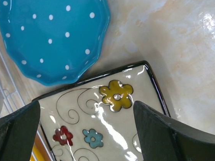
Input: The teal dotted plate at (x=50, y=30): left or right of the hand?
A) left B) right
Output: A)
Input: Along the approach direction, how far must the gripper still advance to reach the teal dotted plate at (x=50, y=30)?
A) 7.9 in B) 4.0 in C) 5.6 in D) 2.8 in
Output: C)
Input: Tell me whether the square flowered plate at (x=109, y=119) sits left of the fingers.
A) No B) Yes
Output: A)
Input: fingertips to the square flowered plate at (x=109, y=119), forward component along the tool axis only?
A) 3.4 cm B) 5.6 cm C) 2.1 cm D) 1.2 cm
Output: A)
